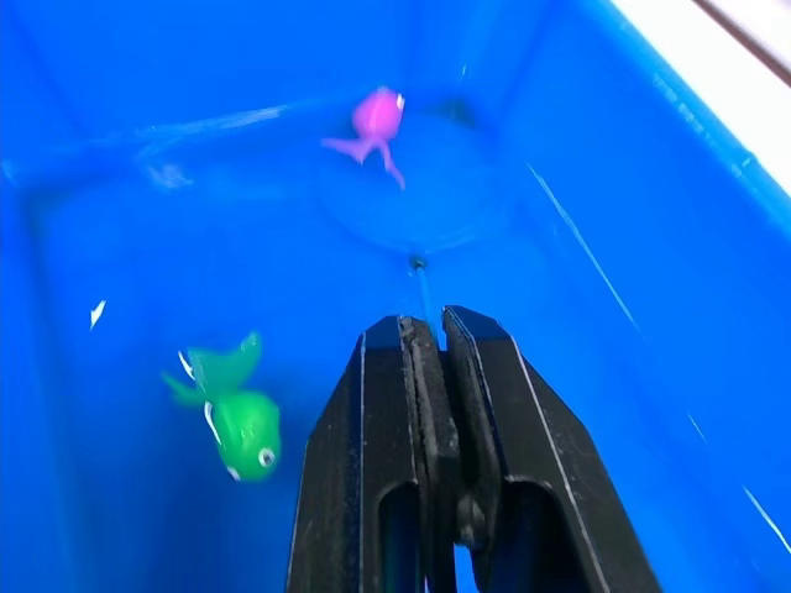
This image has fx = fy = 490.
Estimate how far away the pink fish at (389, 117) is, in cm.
18.0
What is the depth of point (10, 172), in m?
0.156
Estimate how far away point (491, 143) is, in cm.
19.6
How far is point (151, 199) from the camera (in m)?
0.170
